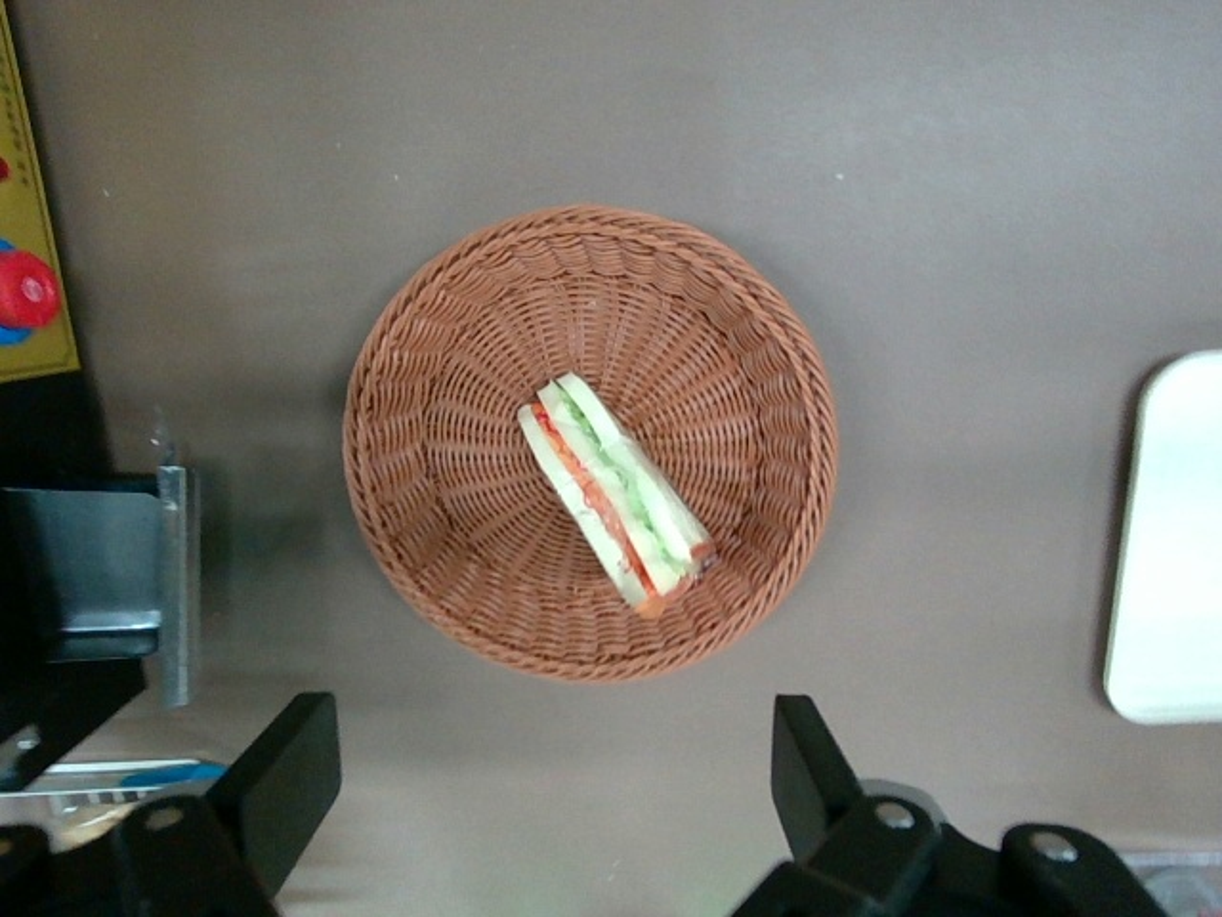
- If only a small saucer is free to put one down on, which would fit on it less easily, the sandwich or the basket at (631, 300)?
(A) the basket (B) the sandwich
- A
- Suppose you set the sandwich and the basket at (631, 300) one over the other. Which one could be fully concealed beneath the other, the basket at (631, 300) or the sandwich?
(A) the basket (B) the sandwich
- B
